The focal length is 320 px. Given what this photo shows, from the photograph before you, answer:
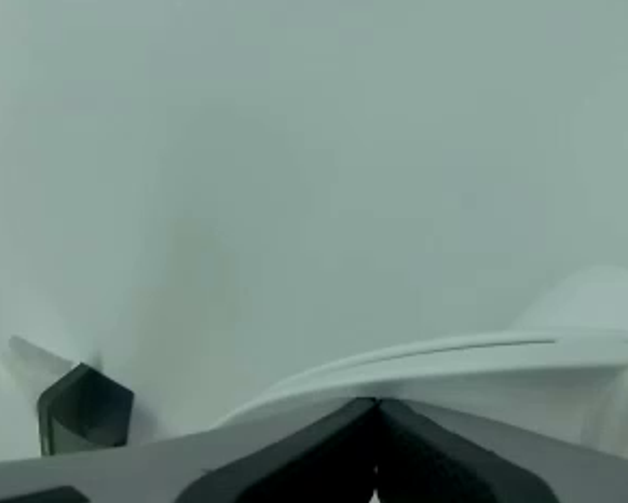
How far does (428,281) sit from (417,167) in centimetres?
14.0

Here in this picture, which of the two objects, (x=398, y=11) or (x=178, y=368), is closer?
(x=398, y=11)

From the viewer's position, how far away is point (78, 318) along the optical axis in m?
0.458

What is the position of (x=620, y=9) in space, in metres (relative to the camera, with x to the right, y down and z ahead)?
(0.423, -0.354, 0.268)

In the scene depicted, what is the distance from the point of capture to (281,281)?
0.403m

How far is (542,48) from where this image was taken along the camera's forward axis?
1.001 feet

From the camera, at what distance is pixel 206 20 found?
0.357 metres

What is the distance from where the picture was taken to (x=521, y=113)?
0.327 meters

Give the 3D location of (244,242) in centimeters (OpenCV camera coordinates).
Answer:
(-8.4, -1.0, 40.0)

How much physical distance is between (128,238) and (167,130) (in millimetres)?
149

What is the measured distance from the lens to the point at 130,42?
0.374 meters

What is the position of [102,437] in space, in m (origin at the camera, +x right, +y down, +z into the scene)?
(-0.314, 0.265, 0.414)

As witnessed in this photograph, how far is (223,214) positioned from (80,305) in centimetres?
27.6

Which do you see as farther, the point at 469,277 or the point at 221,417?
the point at 221,417

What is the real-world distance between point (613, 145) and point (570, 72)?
0.389ft

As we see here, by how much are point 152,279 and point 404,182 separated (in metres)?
0.348

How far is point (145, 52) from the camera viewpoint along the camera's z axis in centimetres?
37.4

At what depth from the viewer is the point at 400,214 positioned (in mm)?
370

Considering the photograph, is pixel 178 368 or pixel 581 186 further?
pixel 178 368

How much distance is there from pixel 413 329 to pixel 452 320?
0.170 ft

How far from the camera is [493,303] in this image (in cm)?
37.5
